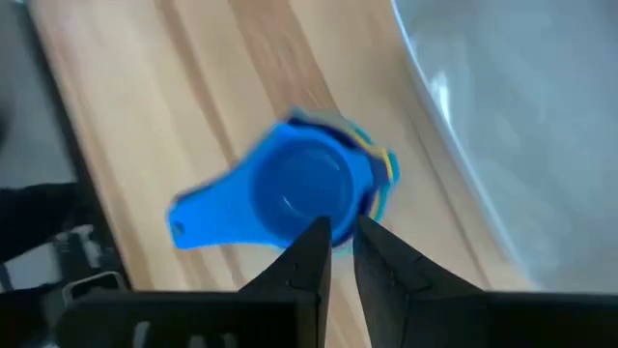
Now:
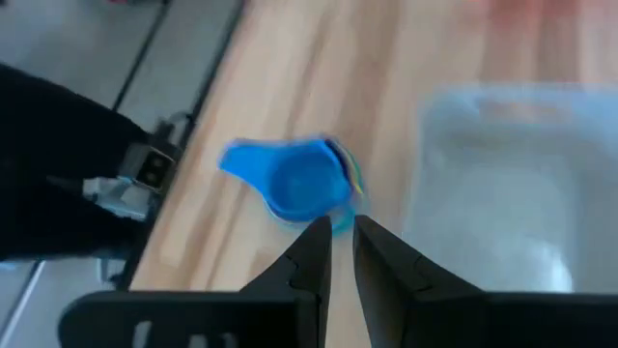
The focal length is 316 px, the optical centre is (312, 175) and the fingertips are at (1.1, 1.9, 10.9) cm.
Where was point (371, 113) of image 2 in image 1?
[307, 56]
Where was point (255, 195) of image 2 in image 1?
[248, 250]
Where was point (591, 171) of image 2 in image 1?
out of view
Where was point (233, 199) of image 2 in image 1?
[224, 265]
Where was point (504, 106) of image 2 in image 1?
out of view
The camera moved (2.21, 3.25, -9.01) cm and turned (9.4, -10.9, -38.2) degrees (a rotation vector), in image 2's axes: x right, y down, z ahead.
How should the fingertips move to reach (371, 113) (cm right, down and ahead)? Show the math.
Match in image 1: (307, 56)
Lens distortion: small
With the camera's turn undone = (307, 56) rotated by (-9.4, 10.9, 38.2) degrees = (421, 147)
Disparity in x = 421 - 371 = 50 px
Pixels from centre = 421 - 312 = 109 px
Depth = (focal length * move right - pixels from centre * move ahead) / disparity = (316 * 2.21 - 109 * (-9.01)) / 50 = (698.36 - (-982.09)) / 50 = 1680.45 / 50 = 33.6 cm
Right of the camera = (x - centre x) * depth / focal length = (371 - 312) * 33.6 / 316 = 6.3 cm
Down from the camera = (y - centre y) * depth / focal length = (113 - 175) * 33.6 / 316 = -6.6 cm
From the fingertips = (right, down, depth) - fingertips = (6.3, -6.6, 33.6) - (1.1, 1.9, 10.9) = (5.2, -8.5, 22.7) cm
Would the fingertips close on that exact spot? no
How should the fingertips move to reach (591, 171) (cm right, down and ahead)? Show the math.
Match in image 1: out of view, so can't triangulate
Estimated depth ≈ 23.8 cm
Right of the camera ≈ 21.3 cm
Down from the camera ≈ -0.3 cm
From the fingertips = (right, down, depth) - fingertips = (21.3, -0.3, 23.8) - (1.1, 1.9, 10.9) = (20.2, -2.2, 12.9) cm
Would the fingertips close on that exact spot? no
